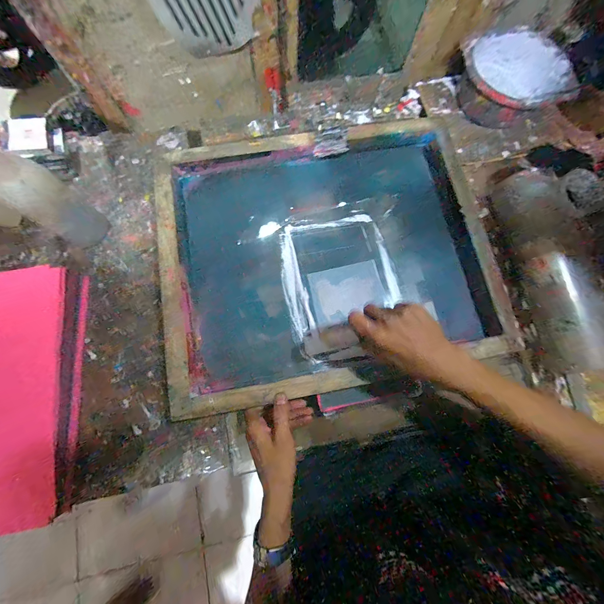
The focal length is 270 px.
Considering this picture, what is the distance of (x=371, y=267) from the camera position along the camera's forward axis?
0.483m

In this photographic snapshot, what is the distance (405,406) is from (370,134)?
0.489 m

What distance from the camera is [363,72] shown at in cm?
71.4

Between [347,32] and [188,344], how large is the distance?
2.675 ft

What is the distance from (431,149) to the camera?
1.638 ft

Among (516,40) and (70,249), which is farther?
(516,40)

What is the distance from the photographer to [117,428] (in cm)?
41.3

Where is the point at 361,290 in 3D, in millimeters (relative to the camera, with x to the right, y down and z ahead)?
(106, -20, 479)

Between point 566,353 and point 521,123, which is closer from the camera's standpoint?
point 566,353

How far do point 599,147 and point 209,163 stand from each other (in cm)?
76.5

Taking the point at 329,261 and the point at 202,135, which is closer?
the point at 329,261

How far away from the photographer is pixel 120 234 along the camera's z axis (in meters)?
0.483

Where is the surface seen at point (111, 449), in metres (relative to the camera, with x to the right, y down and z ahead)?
(-0.281, 0.217, 0.399)

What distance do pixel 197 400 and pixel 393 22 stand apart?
90.2 centimetres

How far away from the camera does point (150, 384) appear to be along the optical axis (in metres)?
0.431

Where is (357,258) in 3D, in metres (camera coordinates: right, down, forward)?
(0.101, -0.079, 0.490)

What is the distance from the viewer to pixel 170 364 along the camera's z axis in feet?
1.307

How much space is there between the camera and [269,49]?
19.80 inches

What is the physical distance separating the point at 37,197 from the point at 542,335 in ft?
2.607

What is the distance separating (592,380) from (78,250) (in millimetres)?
888

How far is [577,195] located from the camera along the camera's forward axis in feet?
1.682
